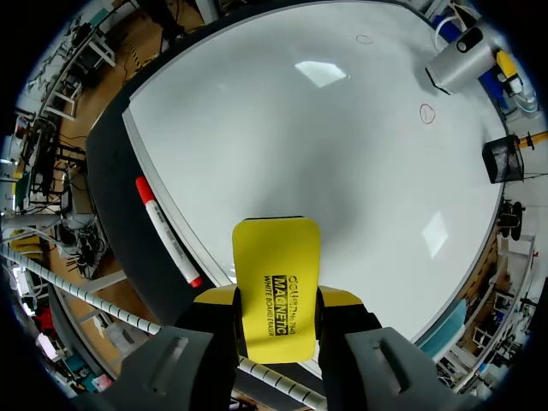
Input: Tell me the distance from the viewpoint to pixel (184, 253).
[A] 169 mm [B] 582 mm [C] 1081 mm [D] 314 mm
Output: A
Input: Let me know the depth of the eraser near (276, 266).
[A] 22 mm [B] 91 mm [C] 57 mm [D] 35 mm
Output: B
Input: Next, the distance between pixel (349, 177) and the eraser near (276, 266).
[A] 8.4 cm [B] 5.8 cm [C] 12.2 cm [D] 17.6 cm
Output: C
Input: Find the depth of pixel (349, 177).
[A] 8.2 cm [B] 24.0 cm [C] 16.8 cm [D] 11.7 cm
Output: C
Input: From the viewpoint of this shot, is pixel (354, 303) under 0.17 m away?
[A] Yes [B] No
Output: A
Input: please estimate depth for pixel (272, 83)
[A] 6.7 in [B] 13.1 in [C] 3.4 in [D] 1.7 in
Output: A
